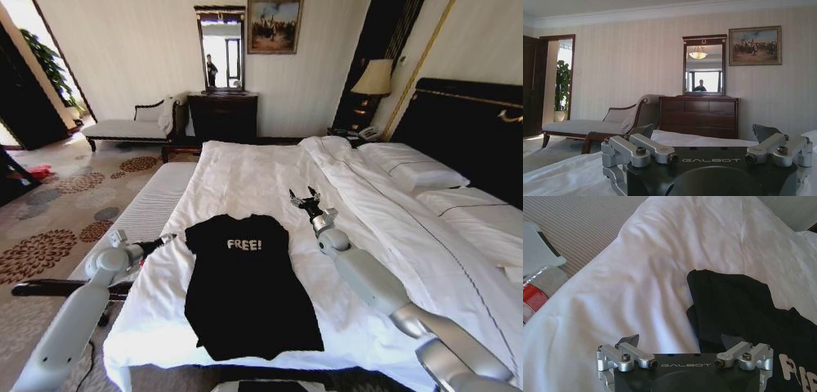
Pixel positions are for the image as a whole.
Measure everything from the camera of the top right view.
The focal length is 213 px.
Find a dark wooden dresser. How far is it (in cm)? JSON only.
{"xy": [698, 116], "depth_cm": 295.3}
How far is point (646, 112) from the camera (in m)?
3.069
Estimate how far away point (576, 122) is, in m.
3.546
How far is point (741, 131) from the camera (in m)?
3.238
